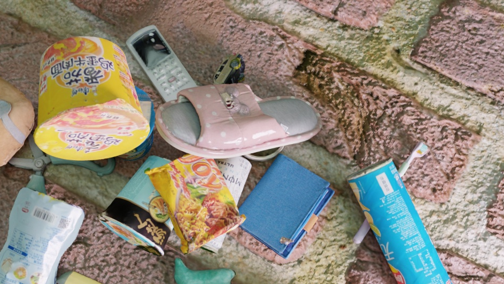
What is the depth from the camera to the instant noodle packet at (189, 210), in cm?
66.9
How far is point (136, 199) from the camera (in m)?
0.658
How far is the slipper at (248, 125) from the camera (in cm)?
70.3
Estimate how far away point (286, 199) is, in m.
0.725
